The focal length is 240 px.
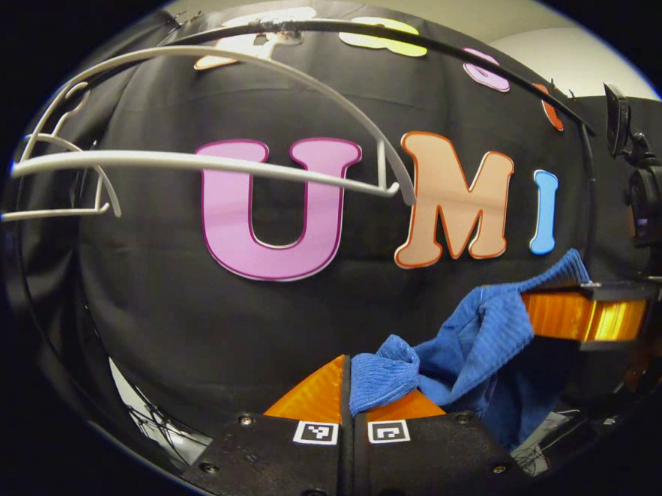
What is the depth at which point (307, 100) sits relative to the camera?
0.35 meters

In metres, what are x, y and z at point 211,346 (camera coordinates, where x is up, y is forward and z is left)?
(-0.199, 0.360, 0.220)

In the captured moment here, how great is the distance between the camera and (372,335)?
39.6 cm

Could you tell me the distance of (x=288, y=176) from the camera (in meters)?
0.13

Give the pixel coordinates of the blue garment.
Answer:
(474,342)

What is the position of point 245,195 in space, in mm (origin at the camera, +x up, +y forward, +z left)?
(95, 363, 140)

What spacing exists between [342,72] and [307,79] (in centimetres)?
35.1

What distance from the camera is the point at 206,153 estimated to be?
348 mm

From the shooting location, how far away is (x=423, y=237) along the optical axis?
399 mm

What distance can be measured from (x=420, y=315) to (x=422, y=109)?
1.512 feet

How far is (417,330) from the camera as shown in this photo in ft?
1.34

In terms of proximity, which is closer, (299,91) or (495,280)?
(299,91)

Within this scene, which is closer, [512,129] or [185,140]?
[185,140]

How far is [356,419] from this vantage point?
0.07m

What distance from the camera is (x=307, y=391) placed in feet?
0.30

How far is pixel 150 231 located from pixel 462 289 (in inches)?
24.18

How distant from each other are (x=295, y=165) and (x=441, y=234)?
0.29 meters
